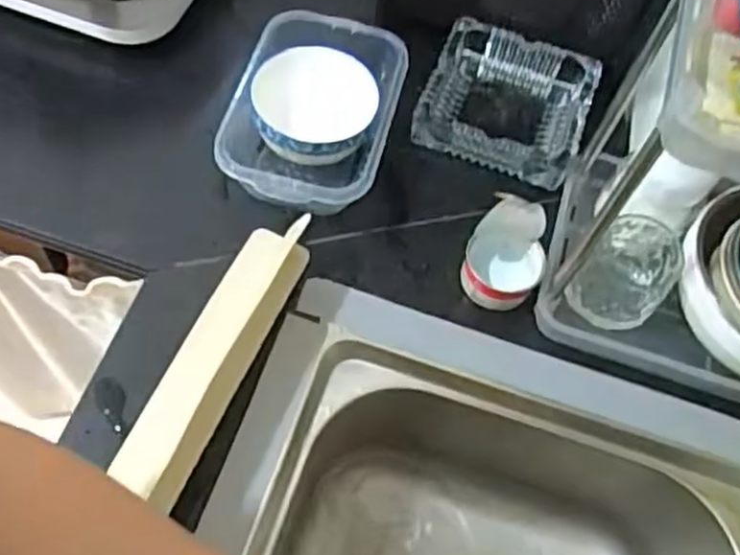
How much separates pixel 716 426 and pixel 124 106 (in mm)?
607

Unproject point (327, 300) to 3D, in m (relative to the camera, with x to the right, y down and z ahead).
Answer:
(-0.036, 0.019, 0.612)

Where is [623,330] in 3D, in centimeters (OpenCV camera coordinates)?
(20.6, 4.3, 60.8)

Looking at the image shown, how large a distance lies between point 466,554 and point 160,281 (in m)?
0.393

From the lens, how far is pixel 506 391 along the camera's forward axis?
1.937ft

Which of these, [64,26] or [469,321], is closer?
[469,321]

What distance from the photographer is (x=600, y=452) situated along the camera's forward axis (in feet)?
2.023

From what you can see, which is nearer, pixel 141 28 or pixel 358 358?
pixel 358 358

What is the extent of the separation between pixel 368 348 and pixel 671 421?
244 millimetres

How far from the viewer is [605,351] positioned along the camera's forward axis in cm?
59.8

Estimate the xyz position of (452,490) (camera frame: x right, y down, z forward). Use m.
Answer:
(0.080, 0.208, 0.714)

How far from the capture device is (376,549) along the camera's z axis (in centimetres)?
69.4

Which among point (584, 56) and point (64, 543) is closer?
point (64, 543)

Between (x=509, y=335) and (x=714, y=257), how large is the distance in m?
0.167

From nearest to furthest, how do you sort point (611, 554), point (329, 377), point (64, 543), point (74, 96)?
point (64, 543)
point (329, 377)
point (611, 554)
point (74, 96)

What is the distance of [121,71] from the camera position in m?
0.726

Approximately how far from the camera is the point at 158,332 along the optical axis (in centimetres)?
58.6

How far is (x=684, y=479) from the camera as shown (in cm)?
57.8

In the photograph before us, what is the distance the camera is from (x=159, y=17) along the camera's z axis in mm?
683

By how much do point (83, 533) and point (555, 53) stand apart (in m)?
0.596

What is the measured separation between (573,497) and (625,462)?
7.4 centimetres

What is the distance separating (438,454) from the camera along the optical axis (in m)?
0.685

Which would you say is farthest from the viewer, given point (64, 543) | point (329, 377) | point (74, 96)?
point (74, 96)
